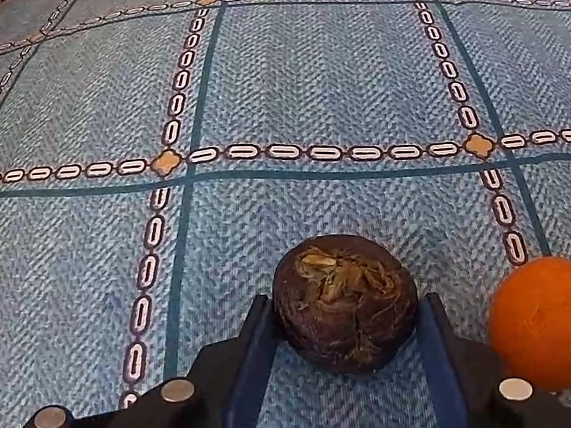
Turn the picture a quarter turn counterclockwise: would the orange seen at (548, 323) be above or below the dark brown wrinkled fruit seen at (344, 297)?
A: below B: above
B
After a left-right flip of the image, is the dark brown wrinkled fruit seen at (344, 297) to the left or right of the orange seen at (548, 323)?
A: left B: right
B
